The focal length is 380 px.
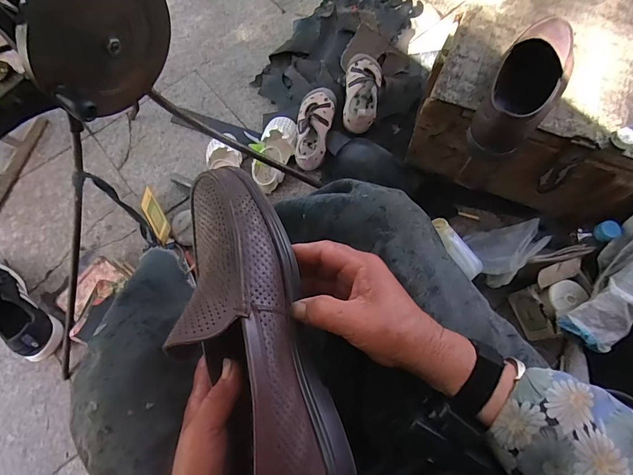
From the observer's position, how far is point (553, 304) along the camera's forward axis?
653mm

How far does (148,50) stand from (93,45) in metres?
0.069

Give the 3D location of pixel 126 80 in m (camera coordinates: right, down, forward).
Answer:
(-0.224, -0.185, 0.451)

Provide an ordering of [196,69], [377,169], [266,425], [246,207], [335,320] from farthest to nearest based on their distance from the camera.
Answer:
[196,69], [377,169], [246,207], [335,320], [266,425]

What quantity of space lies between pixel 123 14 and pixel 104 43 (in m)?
0.037

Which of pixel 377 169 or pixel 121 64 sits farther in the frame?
pixel 377 169

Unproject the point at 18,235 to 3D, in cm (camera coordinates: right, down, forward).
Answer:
(-65.7, -0.4, 84.2)

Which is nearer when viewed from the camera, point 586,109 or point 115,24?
point 115,24

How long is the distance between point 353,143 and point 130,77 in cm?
47.2

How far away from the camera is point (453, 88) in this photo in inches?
24.61

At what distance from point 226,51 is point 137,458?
0.941 meters

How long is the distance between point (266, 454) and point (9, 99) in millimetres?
418

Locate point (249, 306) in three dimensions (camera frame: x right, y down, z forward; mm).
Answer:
(-47, 48, 269)

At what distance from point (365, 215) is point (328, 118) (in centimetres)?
51.9

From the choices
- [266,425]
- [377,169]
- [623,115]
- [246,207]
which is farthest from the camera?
[377,169]

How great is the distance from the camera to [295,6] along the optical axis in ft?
3.298

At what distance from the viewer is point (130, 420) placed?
0.308 meters

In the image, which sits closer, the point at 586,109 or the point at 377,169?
the point at 586,109

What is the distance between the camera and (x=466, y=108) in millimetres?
614

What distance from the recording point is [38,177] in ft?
2.862

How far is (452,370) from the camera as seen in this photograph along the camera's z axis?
0.274 metres

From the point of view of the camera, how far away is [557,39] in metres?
0.603

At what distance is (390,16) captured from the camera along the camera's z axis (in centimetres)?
95.8
